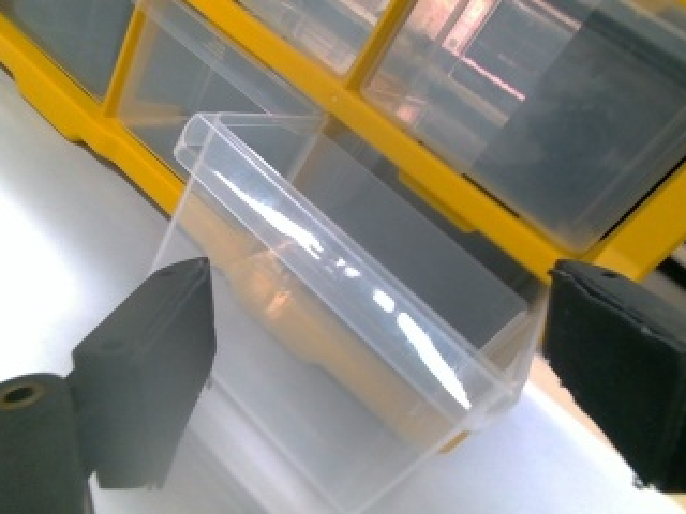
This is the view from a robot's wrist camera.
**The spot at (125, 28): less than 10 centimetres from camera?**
no

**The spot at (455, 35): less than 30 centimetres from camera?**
yes

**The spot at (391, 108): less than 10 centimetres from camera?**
no

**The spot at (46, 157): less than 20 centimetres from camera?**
no

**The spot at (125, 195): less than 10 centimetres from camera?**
no

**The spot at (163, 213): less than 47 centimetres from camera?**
yes

